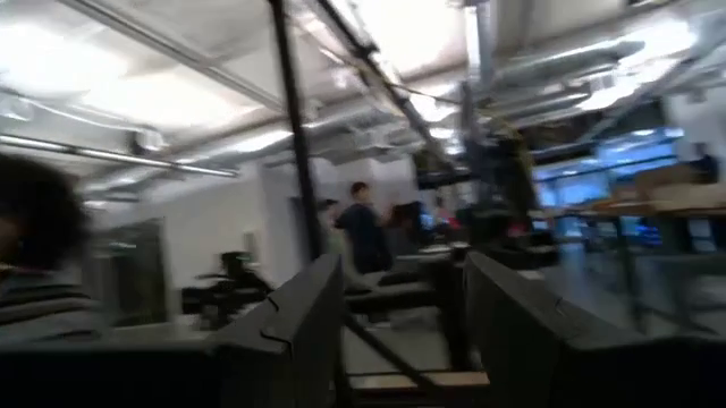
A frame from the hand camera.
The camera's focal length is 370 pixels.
which of the surface at (242, 132) and the surface at (163, 90) does the camera see from farther away
Tell me briefly.

The surface at (242, 132).

Tell me the distance between the camera and the surface at (331, 86). Tell me briefly.

Looks like 4.49 meters.

From where this photo was taken, how far away is the surface at (543, 42)? Tell me briefly.

About 4.17 meters from the camera.

Estimate how far the surface at (163, 90) lies from the surface at (242, 132) in the physical scene. Tell me briefly.

Straight line: 1.34 meters.

